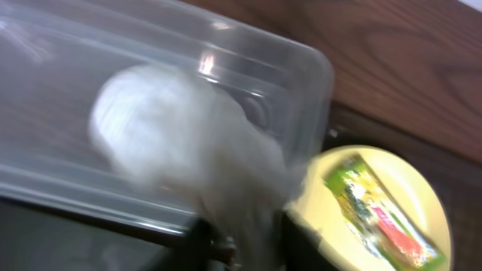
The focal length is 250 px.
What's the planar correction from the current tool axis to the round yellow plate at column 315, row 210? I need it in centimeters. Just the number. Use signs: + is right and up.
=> (7.3, -10.4)
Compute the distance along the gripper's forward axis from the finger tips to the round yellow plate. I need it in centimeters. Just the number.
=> 11.8
